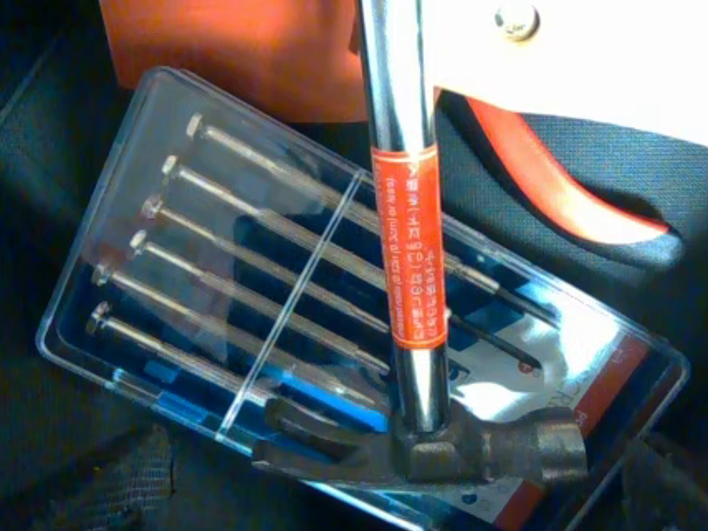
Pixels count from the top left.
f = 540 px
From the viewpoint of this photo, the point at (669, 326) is 12 cm away.
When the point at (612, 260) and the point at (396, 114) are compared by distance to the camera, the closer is the point at (396, 114).
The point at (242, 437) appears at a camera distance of 13 cm.
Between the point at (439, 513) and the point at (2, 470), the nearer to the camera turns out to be the point at (2, 470).
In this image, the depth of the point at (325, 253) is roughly 11 cm.
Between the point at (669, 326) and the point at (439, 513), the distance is 7 cm.
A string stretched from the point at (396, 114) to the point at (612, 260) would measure 7 cm.
